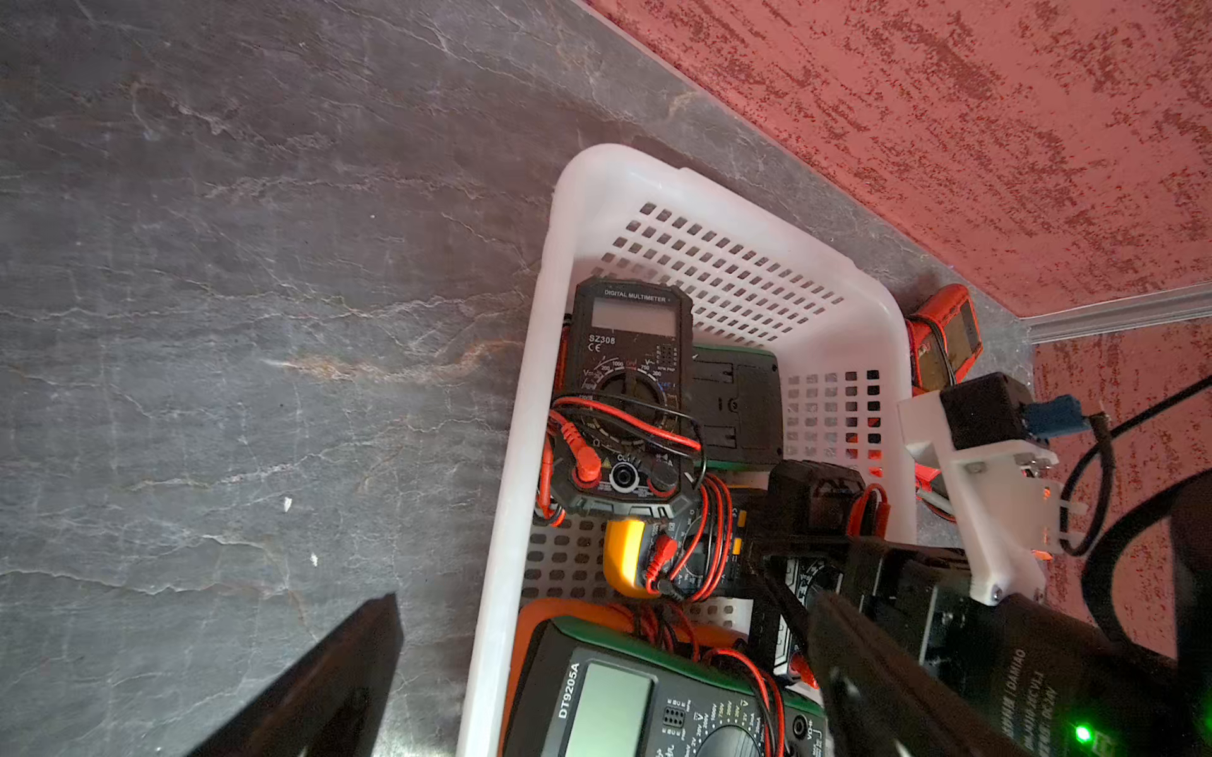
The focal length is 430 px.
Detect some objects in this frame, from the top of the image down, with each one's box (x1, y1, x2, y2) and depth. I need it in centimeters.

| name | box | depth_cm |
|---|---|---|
| white plastic basket | [457, 144, 916, 757] | 31.0 |
| black digital multimeter | [552, 278, 697, 520] | 21.8 |
| yellow multimeter | [603, 486, 766, 599] | 24.2 |
| orange multimeter | [497, 598, 745, 757] | 23.1 |
| black digital multimeter | [503, 616, 826, 757] | 18.5 |

